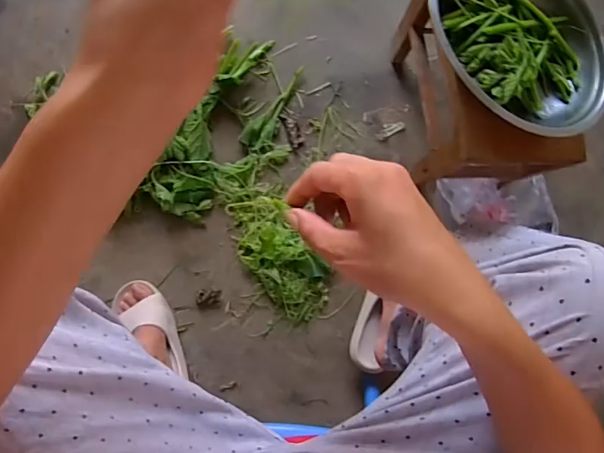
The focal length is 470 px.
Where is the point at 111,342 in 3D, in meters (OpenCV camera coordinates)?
(-0.187, 0.115, 0.427)

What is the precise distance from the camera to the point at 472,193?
2.521ft

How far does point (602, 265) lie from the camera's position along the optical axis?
0.324 m

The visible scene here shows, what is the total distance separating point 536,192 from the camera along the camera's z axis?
2.564ft

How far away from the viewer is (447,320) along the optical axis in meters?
0.252

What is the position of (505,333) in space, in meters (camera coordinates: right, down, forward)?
(0.121, 0.059, 0.250)

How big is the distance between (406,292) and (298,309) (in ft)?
1.833

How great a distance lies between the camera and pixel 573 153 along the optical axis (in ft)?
1.825

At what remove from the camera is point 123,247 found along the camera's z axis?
2.626 feet

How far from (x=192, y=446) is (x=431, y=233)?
32.7 centimetres

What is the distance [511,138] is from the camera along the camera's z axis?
0.542 meters

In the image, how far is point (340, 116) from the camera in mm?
819

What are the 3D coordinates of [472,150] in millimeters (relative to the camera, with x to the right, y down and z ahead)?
(212, -95, 545)

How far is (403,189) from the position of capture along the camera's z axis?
10.75 inches
